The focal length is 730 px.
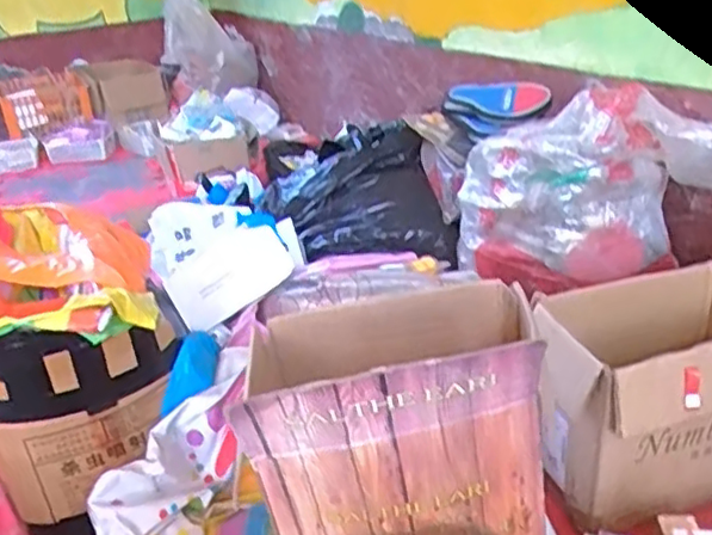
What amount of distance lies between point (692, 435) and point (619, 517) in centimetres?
16.8

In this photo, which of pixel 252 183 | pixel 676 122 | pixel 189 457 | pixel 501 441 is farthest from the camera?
pixel 252 183

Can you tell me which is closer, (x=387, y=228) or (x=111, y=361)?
(x=111, y=361)

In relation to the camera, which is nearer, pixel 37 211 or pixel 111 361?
pixel 111 361

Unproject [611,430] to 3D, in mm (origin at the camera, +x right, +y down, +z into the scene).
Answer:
(354, 226, 1008)

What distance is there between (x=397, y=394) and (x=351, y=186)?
113.6 cm

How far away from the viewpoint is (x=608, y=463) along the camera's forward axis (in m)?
1.038

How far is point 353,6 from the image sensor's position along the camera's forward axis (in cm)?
269.1

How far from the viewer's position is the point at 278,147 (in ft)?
8.708

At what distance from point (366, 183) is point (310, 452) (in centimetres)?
112.2

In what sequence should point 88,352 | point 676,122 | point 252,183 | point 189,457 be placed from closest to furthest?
point 88,352
point 189,457
point 676,122
point 252,183

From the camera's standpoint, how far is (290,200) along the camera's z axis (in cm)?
180.9

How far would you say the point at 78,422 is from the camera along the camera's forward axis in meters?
1.101

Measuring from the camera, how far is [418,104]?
2.495 meters

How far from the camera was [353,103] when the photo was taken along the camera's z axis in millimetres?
2842

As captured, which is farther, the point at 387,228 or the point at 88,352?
the point at 387,228

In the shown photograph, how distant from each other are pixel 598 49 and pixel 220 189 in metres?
1.173

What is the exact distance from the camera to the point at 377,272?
4.462 ft

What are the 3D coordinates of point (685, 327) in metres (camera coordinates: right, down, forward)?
(0.576, 0.105, 1.267)

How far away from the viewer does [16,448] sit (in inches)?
43.59

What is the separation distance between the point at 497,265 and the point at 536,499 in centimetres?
73.6

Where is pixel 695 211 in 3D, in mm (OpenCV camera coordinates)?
(785, -128, 1672)

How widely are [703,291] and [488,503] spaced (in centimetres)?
66.7
